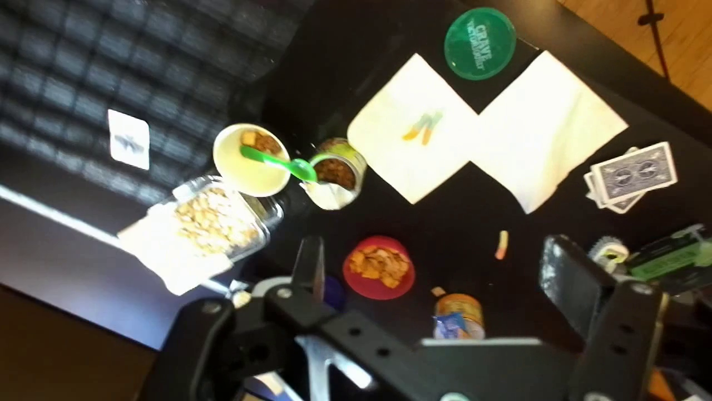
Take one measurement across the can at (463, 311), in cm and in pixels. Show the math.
Physical size ≈ 8.9 cm
Edges: (440, 297), (484, 324)
Apparent size = √((484 − 440)² + (324 − 297)²) = 52 px
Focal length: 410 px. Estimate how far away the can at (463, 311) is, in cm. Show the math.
Depth = focal length × physical size ÷ apparent size = 410 × 8.9 ÷ 52 = 70.2 cm
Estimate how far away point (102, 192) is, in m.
0.756
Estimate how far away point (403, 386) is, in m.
0.073
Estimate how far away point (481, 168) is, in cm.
61.2
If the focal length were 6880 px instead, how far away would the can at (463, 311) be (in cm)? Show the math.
Depth = focal length × physical size ÷ apparent size = 6880 × 8.9 ÷ 52 = 1177.5 cm
